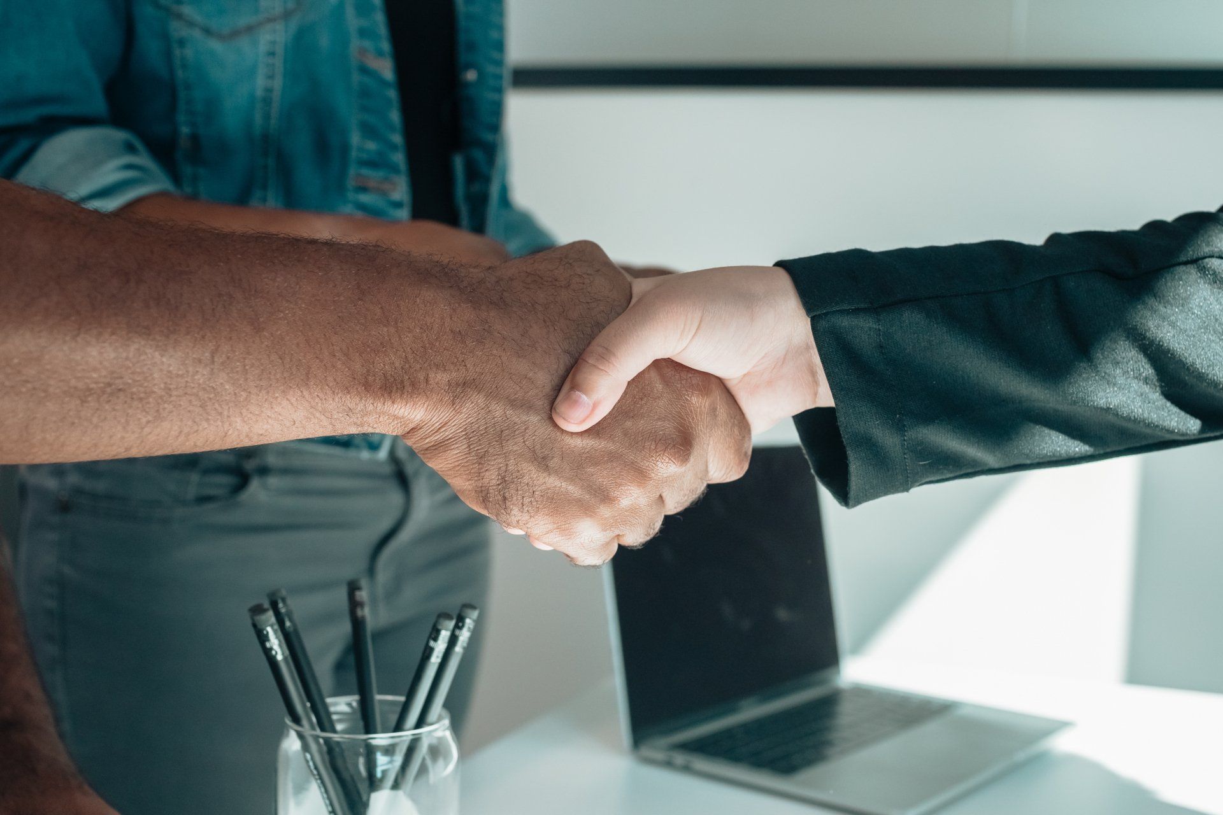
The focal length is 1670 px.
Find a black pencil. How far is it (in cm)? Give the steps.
Location: (312, 689)
Endpoints: (275, 591), (356, 801)
Size in pixels = √((356 − 275)² + (801 − 591)²) = 225 px
Actual size ≈ 12.9 cm
Distance from the camera = focal length × actual size ÷ size in pixels = 1670 × 12.9 ÷ 225 = 95.7 cm
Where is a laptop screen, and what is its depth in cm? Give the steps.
Location: (725, 596)
Endpoints: (632, 740), (809, 467)
Size in pixels = √((809 − 632)² + (740 − 467)²) = 325 px
Actual size ≈ 27.9 cm
Distance from the camera = focal length × actual size ÷ size in pixels = 1670 × 27.9 ÷ 325 = 143.4 cm
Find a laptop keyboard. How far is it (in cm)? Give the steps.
Location: (816, 728)
Endpoints: (676, 748), (948, 704)
Size in pixels = √((948 − 676)² + (748 − 704)²) = 276 px
Actual size ≈ 22.3 cm
Distance from the camera = focal length × actual size ÷ size in pixels = 1670 × 22.3 ÷ 276 = 134.9 cm
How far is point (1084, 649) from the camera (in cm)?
175.6
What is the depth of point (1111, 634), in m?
1.744
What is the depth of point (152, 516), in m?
1.275
